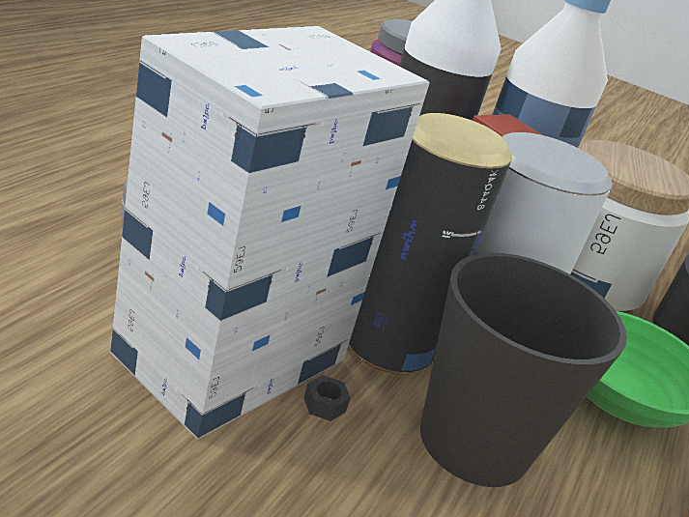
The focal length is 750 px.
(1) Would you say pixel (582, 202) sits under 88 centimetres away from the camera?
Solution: yes
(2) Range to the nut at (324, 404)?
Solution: Roughly 36.1 centimetres.
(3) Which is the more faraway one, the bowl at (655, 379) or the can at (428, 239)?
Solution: Farther: the bowl
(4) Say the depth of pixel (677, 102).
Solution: I'd estimate 107.4 centimetres.
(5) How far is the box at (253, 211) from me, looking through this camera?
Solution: The box at (253, 211) sits about 27.9 centimetres away.
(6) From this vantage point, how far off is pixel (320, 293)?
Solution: I'd say 34.9 centimetres.
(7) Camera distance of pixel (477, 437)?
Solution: That's 33.6 centimetres.
